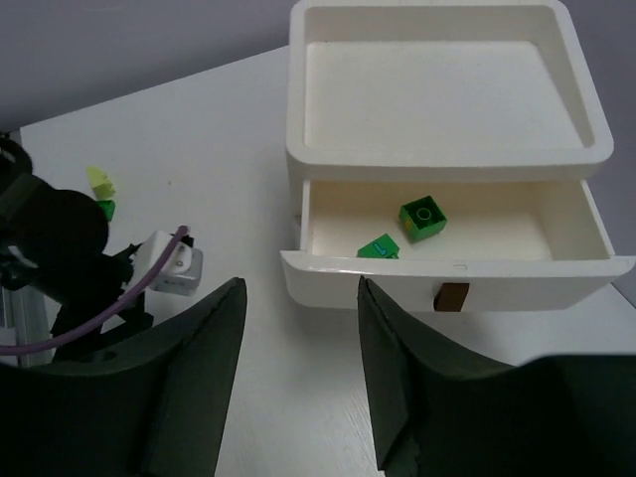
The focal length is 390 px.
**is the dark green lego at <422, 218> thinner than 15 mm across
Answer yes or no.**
No

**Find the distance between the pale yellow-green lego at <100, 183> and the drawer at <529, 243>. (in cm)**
Approx. 58 cm

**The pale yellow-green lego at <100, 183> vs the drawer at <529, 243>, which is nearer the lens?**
The drawer

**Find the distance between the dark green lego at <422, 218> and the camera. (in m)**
Approx. 0.38 m

